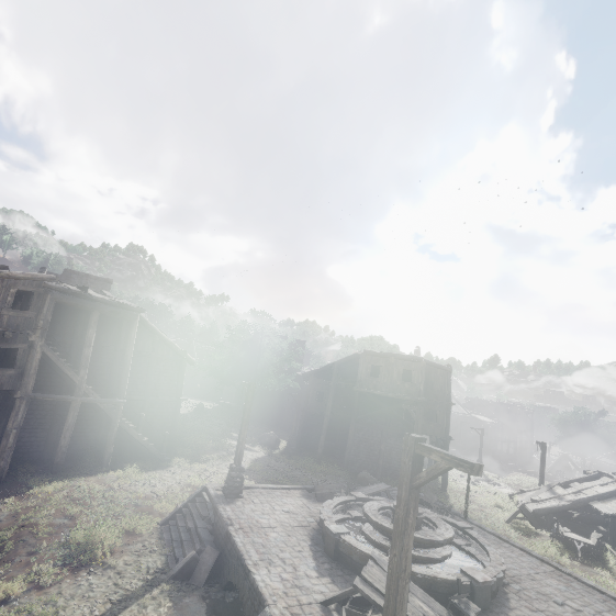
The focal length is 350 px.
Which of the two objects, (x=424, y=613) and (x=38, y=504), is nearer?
(x=424, y=613)

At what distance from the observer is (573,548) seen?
19.4m

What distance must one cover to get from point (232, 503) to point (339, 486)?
5.43 m

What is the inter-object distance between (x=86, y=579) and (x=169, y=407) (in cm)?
1489

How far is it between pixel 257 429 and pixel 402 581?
97.6 feet

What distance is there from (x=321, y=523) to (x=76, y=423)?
1612 cm

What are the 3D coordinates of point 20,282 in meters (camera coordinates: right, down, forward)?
(-13.94, -1.15, 16.64)

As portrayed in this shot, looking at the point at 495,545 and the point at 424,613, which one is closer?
the point at 424,613

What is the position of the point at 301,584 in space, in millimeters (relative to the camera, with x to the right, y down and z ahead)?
(-190, 7546, 9207)

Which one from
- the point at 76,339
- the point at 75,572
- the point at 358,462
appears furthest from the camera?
the point at 358,462

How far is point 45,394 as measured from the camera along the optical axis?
56.0ft

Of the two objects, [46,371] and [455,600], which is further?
[46,371]

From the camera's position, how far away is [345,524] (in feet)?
40.7

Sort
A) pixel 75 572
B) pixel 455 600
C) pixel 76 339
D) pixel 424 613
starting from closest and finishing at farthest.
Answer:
pixel 424 613, pixel 455 600, pixel 75 572, pixel 76 339

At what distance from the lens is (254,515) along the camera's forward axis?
42.6 feet

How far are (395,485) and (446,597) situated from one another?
17.1 m

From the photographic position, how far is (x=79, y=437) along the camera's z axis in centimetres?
2007

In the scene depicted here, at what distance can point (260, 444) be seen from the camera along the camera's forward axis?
29964 mm

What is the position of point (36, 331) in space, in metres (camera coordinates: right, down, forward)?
(-13.43, 1.22, 16.92)

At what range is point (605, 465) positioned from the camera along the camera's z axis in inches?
2189

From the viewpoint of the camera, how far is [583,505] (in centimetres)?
2218

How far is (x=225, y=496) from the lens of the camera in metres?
14.2

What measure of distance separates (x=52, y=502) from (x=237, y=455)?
7.89m
